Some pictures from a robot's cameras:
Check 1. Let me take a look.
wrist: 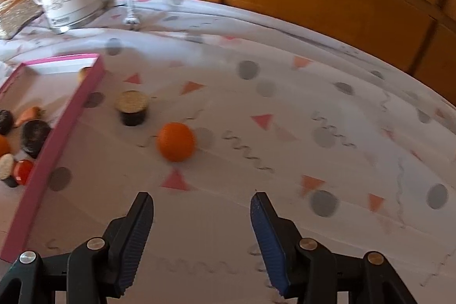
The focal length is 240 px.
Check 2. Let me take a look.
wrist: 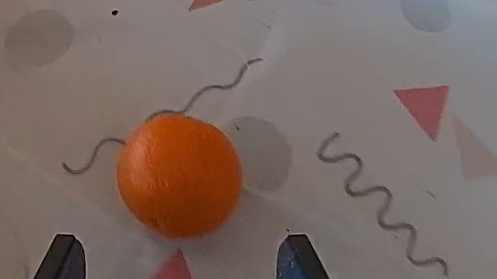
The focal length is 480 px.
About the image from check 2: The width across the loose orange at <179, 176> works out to 0.04 m.
